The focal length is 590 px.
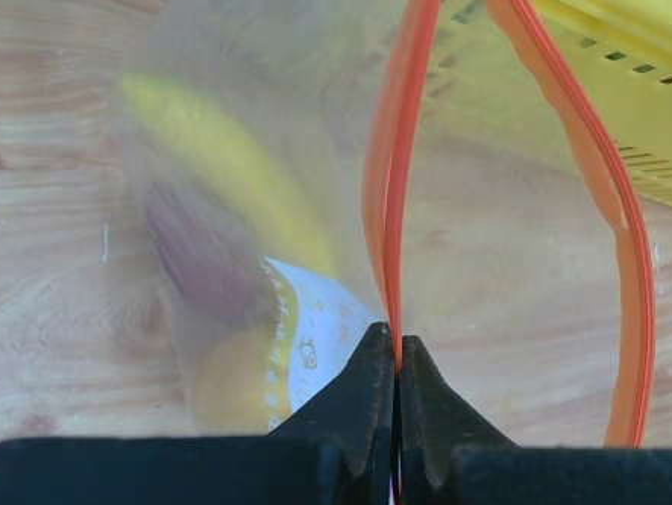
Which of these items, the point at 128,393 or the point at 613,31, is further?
the point at 128,393

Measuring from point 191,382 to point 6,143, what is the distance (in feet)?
0.537

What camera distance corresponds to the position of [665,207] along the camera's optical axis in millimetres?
484

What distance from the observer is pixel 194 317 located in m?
0.356

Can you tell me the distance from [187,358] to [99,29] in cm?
19.4

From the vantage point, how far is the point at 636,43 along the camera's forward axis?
0.187 m

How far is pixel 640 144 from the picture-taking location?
30.8 cm

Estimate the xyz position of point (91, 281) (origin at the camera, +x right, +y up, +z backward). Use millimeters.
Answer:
(-135, -16, -345)

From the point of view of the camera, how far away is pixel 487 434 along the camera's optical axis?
0.273 ft

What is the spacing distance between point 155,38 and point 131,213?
0.103 meters

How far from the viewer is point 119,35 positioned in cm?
35.5

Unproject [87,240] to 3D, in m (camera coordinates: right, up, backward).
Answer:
(-0.138, 0.006, -0.345)

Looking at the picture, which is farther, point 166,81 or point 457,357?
point 457,357

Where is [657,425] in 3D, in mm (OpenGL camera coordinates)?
(274, -148, -473)

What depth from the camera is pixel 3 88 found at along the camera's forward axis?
0.337 metres

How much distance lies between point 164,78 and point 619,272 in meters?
0.365

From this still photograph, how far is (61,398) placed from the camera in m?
0.337

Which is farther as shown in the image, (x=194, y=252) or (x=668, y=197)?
(x=668, y=197)

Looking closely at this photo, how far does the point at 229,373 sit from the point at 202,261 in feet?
0.218

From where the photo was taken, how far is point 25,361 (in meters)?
0.333

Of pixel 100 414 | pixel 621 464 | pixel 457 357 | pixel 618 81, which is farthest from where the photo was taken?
pixel 457 357

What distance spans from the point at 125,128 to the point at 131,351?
0.127 m

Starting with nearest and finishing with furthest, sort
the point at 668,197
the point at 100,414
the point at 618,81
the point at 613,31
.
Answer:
the point at 613,31 < the point at 618,81 < the point at 100,414 < the point at 668,197
